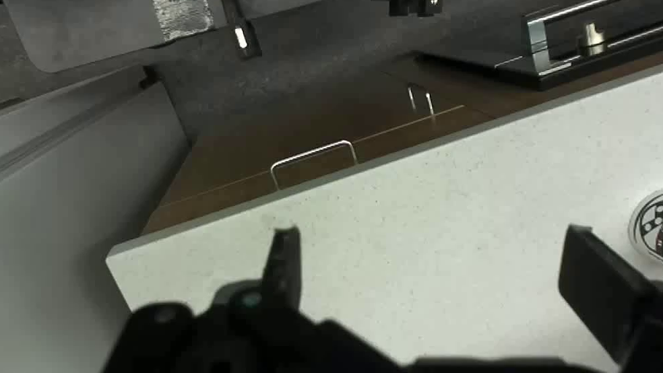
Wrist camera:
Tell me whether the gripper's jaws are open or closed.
The gripper's jaws are open.
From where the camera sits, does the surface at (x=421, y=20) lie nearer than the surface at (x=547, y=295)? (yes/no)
no
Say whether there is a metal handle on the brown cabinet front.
Yes, there is
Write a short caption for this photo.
Gripper above a pale kitchen counter
